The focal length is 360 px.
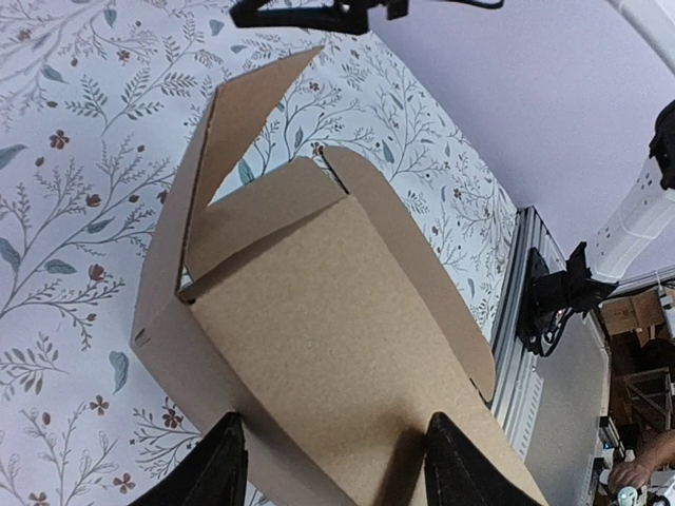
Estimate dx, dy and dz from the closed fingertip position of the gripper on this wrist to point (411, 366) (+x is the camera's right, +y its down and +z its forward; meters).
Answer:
(0.022, -0.019, 0.004)

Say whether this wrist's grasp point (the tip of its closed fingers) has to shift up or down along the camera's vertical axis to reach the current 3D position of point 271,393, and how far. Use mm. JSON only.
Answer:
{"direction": "up", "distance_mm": 20}

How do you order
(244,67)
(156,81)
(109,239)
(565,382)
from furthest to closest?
(565,382)
(244,67)
(156,81)
(109,239)

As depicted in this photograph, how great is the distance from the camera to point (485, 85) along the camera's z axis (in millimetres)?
550

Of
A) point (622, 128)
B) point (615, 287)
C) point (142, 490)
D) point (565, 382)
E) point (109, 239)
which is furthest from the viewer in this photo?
point (565, 382)

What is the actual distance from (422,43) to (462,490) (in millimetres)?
644

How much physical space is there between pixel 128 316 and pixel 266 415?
18.2 cm

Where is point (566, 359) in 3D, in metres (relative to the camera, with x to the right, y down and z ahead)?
(0.447, 0.218, 0.572)

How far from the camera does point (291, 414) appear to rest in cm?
7.5

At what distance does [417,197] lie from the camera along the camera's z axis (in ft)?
1.417

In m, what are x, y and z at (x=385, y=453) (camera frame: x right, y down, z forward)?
(0.013, 0.055, 0.084)

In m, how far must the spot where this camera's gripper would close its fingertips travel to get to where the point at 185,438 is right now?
0.170

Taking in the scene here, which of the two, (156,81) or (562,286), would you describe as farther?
(562,286)

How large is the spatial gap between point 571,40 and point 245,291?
2.044 ft

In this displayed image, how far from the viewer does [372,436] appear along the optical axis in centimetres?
8.4

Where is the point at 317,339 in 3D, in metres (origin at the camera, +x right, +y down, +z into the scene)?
(-0.004, 0.022, 0.084)

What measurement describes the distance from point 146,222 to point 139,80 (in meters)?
0.137

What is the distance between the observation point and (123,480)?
171 millimetres

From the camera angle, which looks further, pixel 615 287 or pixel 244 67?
pixel 615 287

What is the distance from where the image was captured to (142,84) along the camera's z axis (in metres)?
0.264

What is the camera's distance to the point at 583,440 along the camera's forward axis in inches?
21.81

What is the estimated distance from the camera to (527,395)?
1.486 ft

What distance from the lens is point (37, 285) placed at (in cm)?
17.9

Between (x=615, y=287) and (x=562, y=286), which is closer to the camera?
(x=615, y=287)

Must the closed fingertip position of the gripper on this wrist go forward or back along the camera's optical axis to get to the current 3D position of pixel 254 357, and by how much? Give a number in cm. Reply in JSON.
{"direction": "back", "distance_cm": 1.8}

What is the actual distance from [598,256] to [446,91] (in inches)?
15.15

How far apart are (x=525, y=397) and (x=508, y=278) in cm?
18.5
